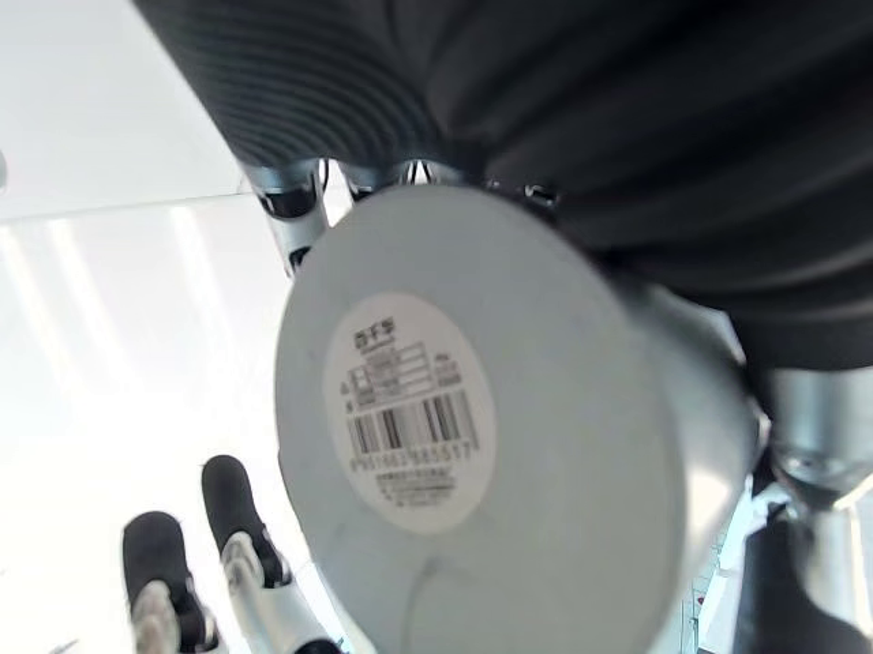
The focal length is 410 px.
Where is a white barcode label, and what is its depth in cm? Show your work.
Position in the image: (407, 394)
Edges: (390, 294), (433, 531)
Span in pixels = √((433 - 390)² + (531 - 294)²) = 241 px
True span ≈ 4.0 cm
Depth = focal length · true span / span in pixels = 410 · 4.0 / 241 = 6.8 cm
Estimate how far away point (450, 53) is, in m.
0.052
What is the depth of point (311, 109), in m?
0.071
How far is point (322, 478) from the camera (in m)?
0.079
